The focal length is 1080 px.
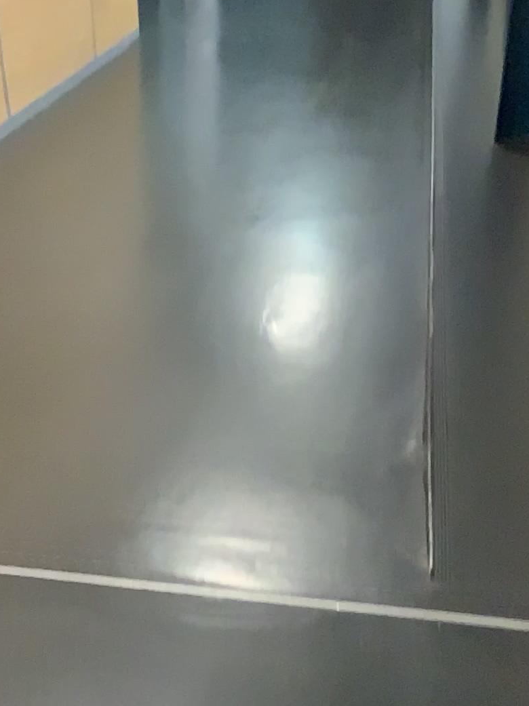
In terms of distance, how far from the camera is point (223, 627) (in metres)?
1.94

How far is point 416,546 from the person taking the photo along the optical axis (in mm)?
2155

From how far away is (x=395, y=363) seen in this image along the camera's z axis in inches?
115

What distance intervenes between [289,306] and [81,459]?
1026 millimetres

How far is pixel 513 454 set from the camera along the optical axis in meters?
2.42

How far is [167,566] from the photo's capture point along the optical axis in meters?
2.09

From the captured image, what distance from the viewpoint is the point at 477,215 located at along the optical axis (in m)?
3.67

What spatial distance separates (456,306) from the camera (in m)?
3.11

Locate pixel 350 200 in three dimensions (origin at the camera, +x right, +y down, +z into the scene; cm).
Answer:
(33, -59, 422)

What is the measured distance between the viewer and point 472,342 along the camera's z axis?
2.90 metres

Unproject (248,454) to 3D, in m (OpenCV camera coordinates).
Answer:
(-0.04, 0.23, 2.48)

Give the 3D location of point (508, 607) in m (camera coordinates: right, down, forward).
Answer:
(0.44, 0.46, 1.99)

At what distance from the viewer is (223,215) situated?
4.07 meters

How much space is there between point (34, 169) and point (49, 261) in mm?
1191

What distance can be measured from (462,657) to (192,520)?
632mm
